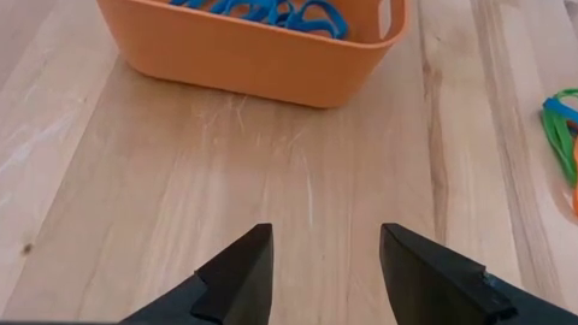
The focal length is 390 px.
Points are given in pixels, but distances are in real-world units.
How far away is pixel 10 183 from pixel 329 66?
0.156 meters

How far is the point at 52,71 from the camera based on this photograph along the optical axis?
0.210 metres

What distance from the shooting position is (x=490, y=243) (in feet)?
0.677

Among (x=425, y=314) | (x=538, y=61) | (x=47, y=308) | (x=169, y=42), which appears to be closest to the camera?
(x=425, y=314)

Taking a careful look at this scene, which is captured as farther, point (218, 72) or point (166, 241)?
point (218, 72)

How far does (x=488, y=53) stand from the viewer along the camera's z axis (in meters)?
0.288

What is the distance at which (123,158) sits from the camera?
0.630 ft

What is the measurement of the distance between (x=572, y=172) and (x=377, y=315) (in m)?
0.160

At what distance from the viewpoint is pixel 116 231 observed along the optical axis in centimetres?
17.3

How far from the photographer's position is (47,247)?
6.48 inches

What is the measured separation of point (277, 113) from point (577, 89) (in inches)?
7.76

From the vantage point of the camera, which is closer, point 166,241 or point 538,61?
point 166,241

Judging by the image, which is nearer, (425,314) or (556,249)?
(425,314)

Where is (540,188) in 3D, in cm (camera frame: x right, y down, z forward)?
(15.1, 1.6, 23.2)

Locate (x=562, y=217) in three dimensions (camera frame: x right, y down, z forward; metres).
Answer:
(0.161, 0.032, 0.225)

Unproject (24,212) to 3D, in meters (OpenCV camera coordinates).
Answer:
(-0.117, 0.022, 0.170)

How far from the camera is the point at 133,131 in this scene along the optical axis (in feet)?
0.658

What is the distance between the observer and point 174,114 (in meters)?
0.210

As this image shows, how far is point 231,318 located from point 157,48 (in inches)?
6.24

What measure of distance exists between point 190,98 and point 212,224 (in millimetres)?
76

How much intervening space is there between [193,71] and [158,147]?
0.139 ft

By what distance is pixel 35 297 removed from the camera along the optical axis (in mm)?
154

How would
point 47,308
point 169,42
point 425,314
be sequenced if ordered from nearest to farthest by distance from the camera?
1. point 425,314
2. point 47,308
3. point 169,42
